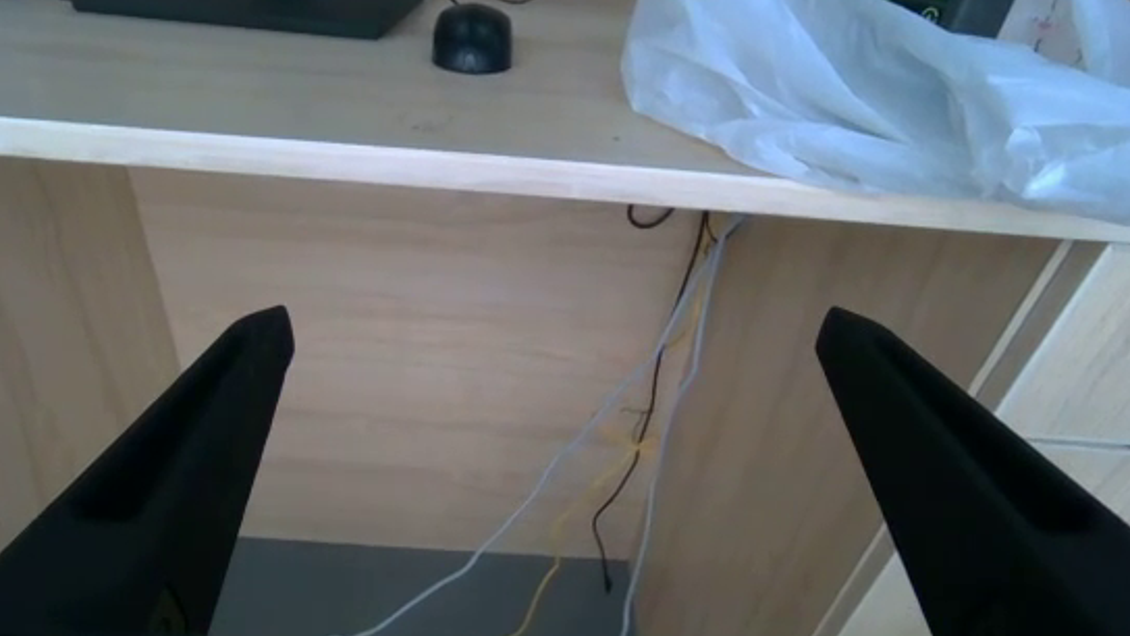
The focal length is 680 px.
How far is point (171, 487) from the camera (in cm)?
8.5
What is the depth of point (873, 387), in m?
0.113
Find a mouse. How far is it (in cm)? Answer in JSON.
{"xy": [472, 34], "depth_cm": 41.3}
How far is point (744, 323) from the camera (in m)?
0.752
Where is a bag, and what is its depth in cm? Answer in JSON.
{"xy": [854, 100], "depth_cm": 28.8}
